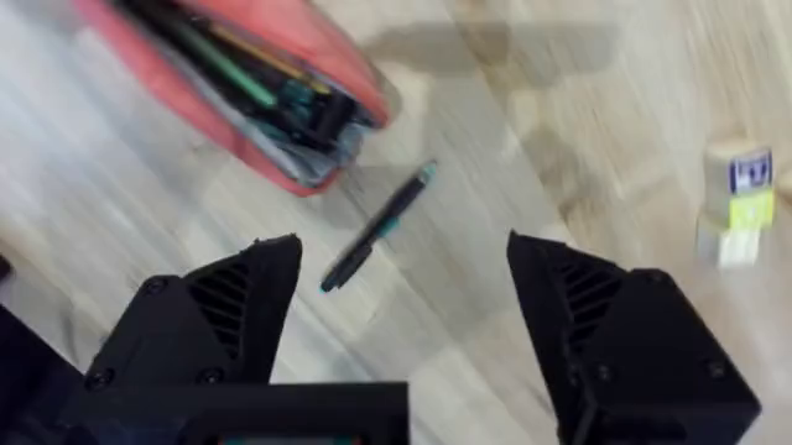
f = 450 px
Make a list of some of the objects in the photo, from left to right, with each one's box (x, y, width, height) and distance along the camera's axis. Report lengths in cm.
red pencil case: [73, 0, 316, 197]; 24.2 cm
black pen: [321, 161, 116, 131]; 36.1 cm

